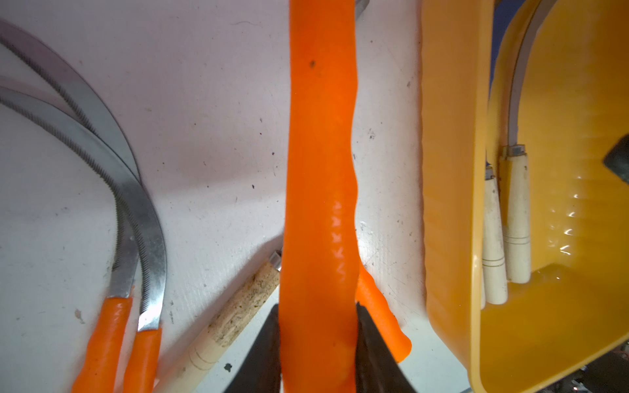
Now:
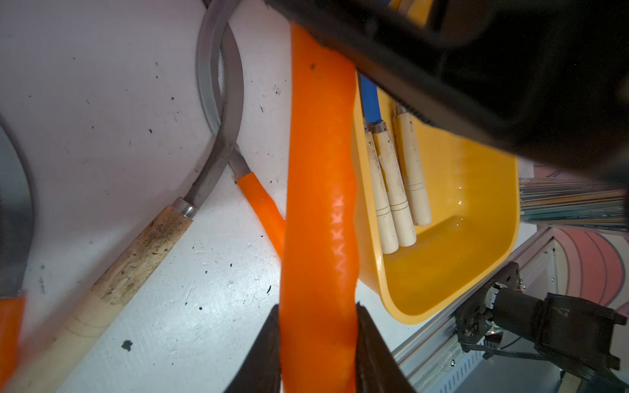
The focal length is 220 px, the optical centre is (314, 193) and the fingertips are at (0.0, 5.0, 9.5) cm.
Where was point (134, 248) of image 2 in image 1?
[240, 300]
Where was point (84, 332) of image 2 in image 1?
[202, 367]
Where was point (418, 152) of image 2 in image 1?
[527, 203]
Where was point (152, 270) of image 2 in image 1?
[251, 318]
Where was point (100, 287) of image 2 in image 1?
[215, 331]
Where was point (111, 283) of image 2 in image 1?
[222, 329]
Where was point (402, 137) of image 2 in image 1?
[510, 183]
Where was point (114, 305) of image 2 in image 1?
[224, 347]
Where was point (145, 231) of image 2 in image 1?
[248, 284]
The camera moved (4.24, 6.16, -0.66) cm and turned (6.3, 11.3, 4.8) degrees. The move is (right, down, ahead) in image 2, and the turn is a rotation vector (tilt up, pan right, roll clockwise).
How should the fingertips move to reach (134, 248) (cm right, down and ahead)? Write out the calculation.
In image 1: (240, 300)
Lens distortion: small
With the camera's turn undone = (240, 300) rotated by (-6.3, -11.3, -4.8) degrees = (193, 353)
Disparity in y = 353 - 248 = 105 px
Pixels from centre = 353 - 193 = 160 px
Depth = (focal length · move down - pixels from centre · move ahead) / disparity = (220 · 6.16 - 160 · (-0.66)) / 105 = (1355.2 - (-105.6)) / 105 = 1460.8 / 105 = 13.9 cm
Right of the camera ≈ -11.4 cm
Down from the camera ≈ 3.3 cm
Offset = (right, down, depth) - fingertips = (-11.4, 3.3, 13.9) - (0.0, 5.0, 9.5) = (-11.4, -1.7, 4.4) cm
Between the fingers? no
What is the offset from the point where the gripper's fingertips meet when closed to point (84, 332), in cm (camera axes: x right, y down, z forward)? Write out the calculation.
In image 1: (202, 367)
Lens distortion: small
With the camera's turn undone = (202, 367) rotated by (-6.3, -11.3, -4.8) degrees = (144, 453)
Disparity in y = 453 - 332 = 121 px
Pixels from centre = 453 - 193 = 260 px
Depth = (focal length · move down - pixels from centre · move ahead) / disparity = (220 · 6.16 - 260 · (-0.66)) / 121 = (1355.2 - (-171.6)) / 121 = 1526.8 / 121 = 12.6 cm
Right of the camera ≈ -13.3 cm
Down from the camera ≈ 7.5 cm
Offset = (right, down, depth) - fingertips = (-13.3, 7.5, 12.6) - (0.0, 5.0, 9.5) = (-13.3, 2.5, 3.1) cm
Between the fingers? no
